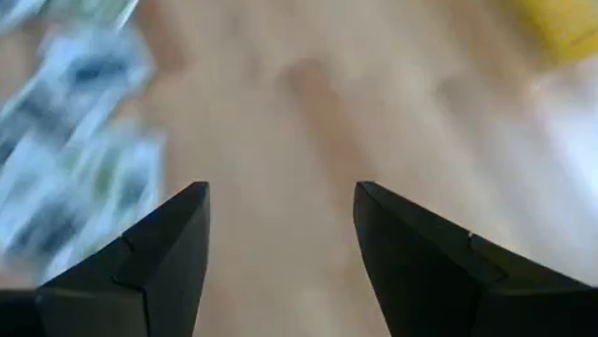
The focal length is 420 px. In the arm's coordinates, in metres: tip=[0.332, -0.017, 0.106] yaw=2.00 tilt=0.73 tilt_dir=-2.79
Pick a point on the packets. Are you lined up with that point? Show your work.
Packets: pixel (22, 138)
Where the gripper would land if lowered straight down: (253, 244)
Gap right in the picture ≈ -0.123 m
Gap up in the picture ≈ 0.051 m
Picture right, in the arm's axes = (cos(yaw), sin(yaw)) = (cos(2.00), sin(2.00)) = (-0.416, 0.909)
Picture up, in the arm's axes = (-sin(yaw), cos(yaw)) = (-0.909, -0.416)
Move = gap right * picture right + gap up * picture up = -0.123 * (-0.416, 0.909) + 0.051 * (-0.909, -0.416) = (0.005, -0.133) m
Target = tip + move = (0.332, -0.017) + (0.005, -0.133) = (0.337, -0.150) m
Length of the move = sqrt(0.005^2 + (-0.133)^2) = 0.133 m
Lined up (within 0.02 m)? 0.133 >= 0.02, so no
